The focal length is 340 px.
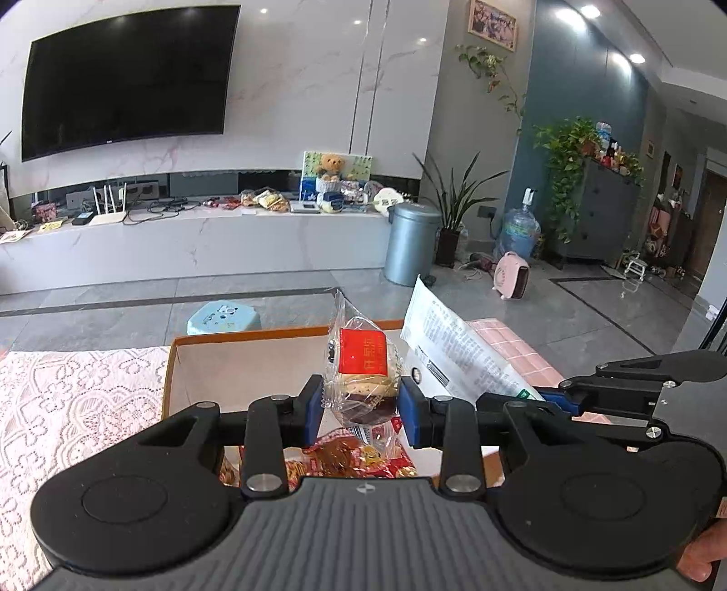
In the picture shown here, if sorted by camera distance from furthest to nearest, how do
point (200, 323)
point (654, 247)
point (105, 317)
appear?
point (654, 247)
point (105, 317)
point (200, 323)

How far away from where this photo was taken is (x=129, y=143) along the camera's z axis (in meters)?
1.277

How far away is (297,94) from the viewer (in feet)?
4.914

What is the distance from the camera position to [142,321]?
1.179 meters

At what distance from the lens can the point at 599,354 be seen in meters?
1.420

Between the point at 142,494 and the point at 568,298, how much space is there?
2.368 m

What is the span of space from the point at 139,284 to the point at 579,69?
3.481 m

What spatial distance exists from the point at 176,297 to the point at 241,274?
0.368 meters

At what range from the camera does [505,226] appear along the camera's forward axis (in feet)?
7.578

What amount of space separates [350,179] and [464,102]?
37.15 inches

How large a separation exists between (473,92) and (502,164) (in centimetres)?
58.0

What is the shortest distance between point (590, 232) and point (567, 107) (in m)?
1.098

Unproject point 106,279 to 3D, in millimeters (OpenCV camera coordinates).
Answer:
(-1303, -125, 1345)

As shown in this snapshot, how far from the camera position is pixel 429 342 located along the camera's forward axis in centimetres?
21.4

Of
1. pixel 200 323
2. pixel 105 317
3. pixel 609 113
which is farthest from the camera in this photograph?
pixel 609 113

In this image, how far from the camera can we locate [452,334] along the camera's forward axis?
0.639 ft

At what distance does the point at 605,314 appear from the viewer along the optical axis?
1852 mm

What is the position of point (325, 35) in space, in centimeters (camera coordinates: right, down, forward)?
(-20.7, -141.2, 135.9)

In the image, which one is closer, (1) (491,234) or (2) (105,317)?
(2) (105,317)

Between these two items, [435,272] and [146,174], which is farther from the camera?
[435,272]

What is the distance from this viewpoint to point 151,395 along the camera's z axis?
1.236 ft

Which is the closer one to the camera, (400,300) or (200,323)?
(200,323)

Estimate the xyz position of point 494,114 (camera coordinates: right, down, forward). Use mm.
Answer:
(882, -1299, 1938)
